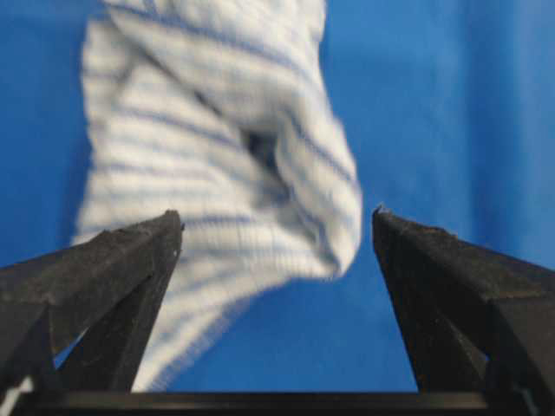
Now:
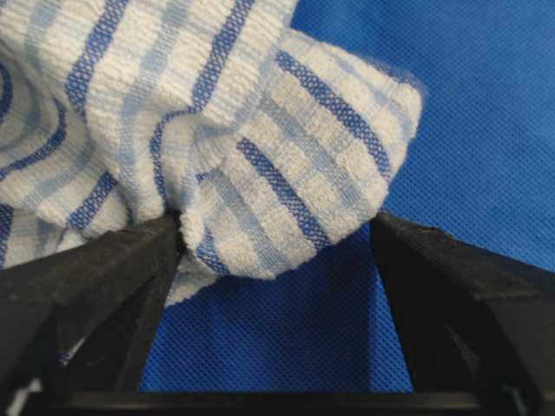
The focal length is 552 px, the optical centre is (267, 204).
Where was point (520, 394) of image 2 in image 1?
on the gripper
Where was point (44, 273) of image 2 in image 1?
on the gripper
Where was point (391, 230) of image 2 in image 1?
on the gripper
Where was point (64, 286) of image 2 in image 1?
on the gripper
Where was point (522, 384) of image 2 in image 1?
on the gripper
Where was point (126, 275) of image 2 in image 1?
on the gripper
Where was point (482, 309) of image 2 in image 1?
on the gripper
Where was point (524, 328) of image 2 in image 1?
on the gripper
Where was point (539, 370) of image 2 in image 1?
on the gripper
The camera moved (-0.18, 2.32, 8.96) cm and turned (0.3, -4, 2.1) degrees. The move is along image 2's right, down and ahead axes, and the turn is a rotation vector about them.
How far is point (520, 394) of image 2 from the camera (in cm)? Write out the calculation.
Same point in image 1: it moves with the camera, so can't triangulate
Estimated depth ≈ 8.3 cm
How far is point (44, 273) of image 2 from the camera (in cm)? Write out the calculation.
Same point in image 1: it moves with the camera, so can't triangulate
Estimated depth ≈ 10.6 cm
